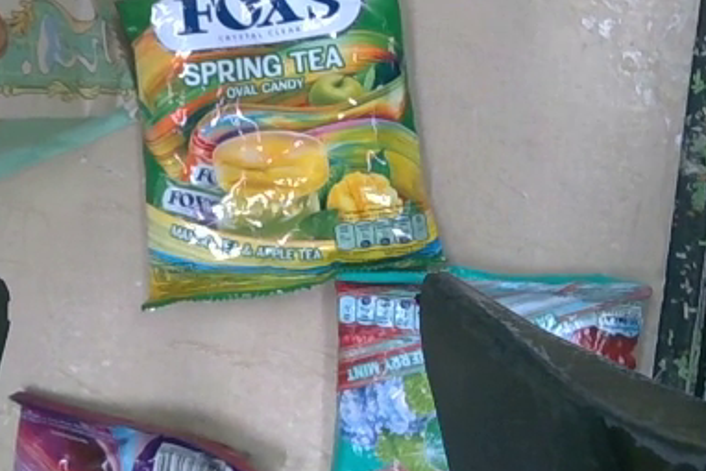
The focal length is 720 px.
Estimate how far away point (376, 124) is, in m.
0.317
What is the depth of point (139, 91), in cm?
34.2
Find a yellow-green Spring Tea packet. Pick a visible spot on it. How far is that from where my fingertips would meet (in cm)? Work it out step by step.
Where the fingertips would meet: at (211, 293), depth ~ 14.8 cm
Yellow-green Spring Tea packet: at (285, 174), depth ~ 32.0 cm
Forward = object depth - fingertip depth = 32.0 - 14.8 = 17.2 cm
Right of the fingertips ~ 2.3 cm
Down from the fingertips ~ -2.4 cm
Straight-line distance = sqrt(forward**2 + right**2 + down**2) = sqrt(17.2**2 + 2.3**2 + (-2.4)**2) = 17.5 cm
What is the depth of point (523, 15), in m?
0.337
